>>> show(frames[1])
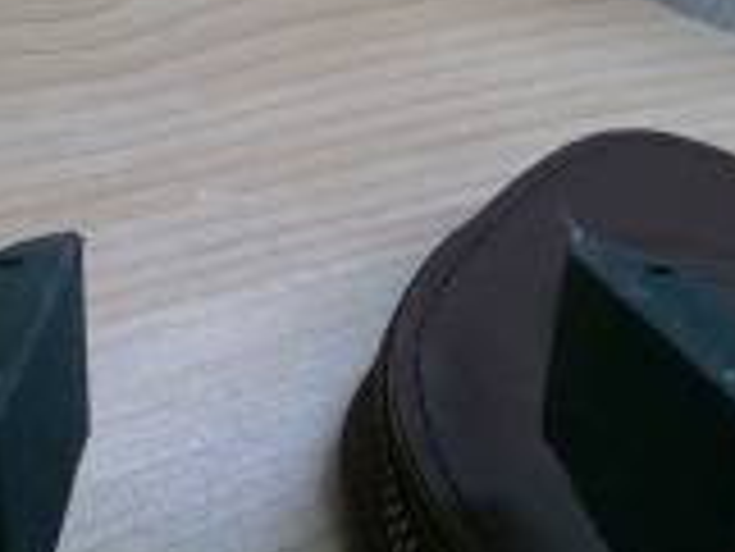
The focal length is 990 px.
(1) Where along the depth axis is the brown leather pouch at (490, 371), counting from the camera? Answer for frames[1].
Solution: The brown leather pouch at (490, 371) sits about 132 millimeters away.
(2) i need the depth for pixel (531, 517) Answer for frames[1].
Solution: Maybe 121 millimeters.
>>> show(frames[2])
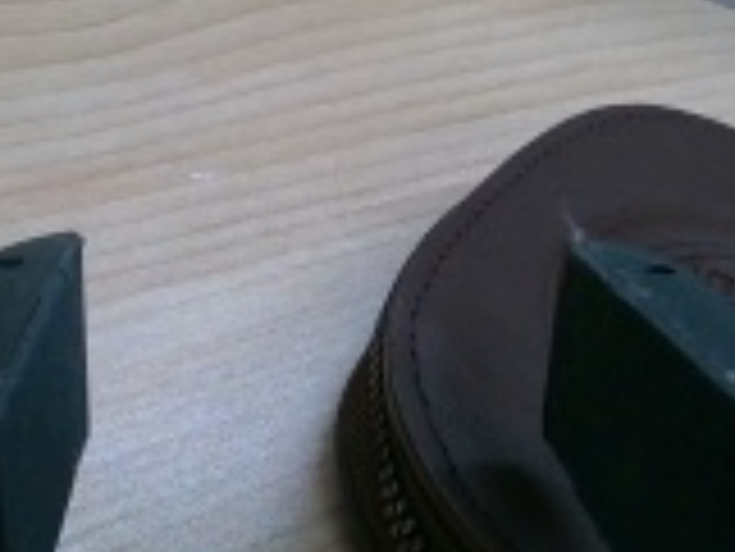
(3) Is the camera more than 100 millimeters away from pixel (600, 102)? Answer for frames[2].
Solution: Yes.
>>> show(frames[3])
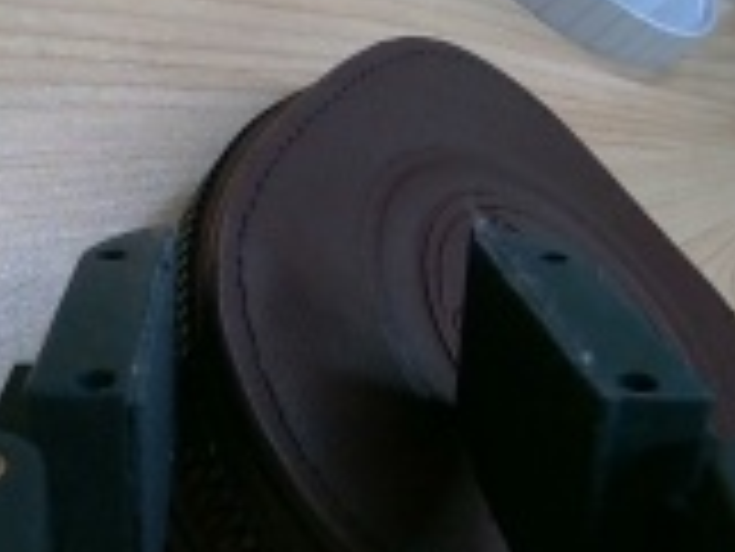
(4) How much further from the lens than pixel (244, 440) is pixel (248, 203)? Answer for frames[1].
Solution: Looks like 31 millimeters.
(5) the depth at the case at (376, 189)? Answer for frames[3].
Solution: 123 millimeters, roughly.
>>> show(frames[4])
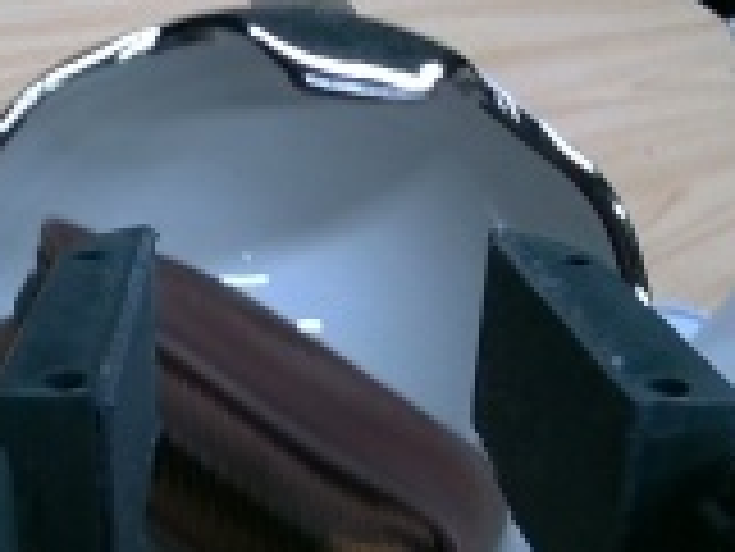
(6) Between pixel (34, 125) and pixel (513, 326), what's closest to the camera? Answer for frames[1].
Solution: The nearer one is pixel (513, 326).
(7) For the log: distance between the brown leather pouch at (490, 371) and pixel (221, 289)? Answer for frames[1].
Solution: Close to 51 millimeters.
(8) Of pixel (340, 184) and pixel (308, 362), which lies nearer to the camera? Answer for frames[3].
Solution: Pixel (308, 362), by the look of it.
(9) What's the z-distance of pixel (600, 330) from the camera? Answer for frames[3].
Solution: Around 83 millimeters.
